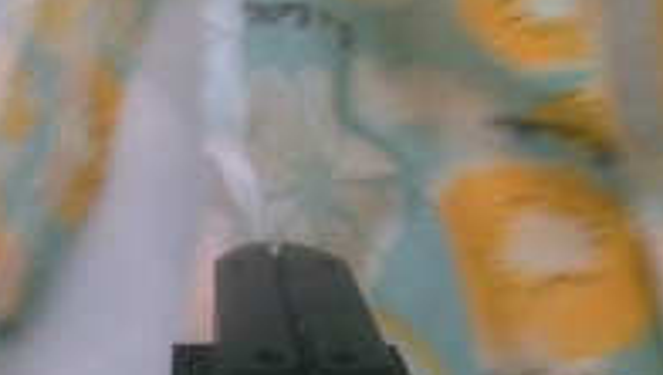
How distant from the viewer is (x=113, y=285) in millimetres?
145

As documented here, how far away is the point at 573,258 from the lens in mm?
147

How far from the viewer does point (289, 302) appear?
95 mm

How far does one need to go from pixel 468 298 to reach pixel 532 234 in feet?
0.072

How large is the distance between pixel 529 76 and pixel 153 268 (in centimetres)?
9.4

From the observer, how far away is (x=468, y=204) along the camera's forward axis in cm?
15.8

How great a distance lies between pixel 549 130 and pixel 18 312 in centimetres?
12.0

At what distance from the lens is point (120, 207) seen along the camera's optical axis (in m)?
0.159

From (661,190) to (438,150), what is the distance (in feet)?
0.147

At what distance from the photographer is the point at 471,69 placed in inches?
7.09

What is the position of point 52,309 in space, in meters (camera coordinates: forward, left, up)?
(0.140, 0.056, -0.024)

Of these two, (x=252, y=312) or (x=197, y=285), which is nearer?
(x=252, y=312)

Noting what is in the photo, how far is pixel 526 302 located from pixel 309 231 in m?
0.041

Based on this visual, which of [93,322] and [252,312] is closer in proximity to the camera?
[252,312]

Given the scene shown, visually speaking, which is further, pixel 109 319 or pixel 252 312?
pixel 109 319

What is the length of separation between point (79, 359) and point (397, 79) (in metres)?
0.098

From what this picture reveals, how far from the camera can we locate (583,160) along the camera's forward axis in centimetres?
16.9

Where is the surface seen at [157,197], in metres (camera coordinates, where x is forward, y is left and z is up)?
(0.160, 0.039, -0.002)

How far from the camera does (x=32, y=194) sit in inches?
6.26

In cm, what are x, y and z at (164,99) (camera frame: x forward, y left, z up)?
(17.7, 4.1, 2.1)

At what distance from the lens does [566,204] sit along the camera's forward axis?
0.522ft
